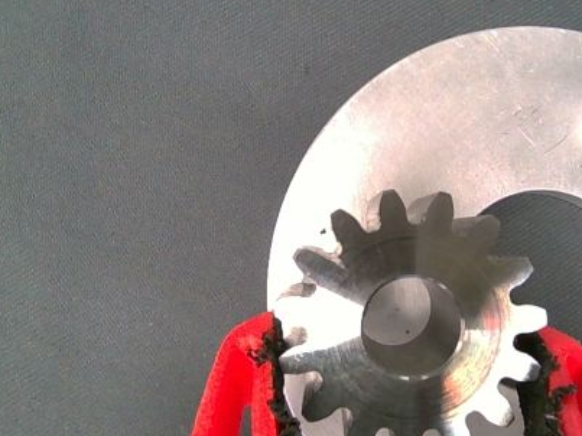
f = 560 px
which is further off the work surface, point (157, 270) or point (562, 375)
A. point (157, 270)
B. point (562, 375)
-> B
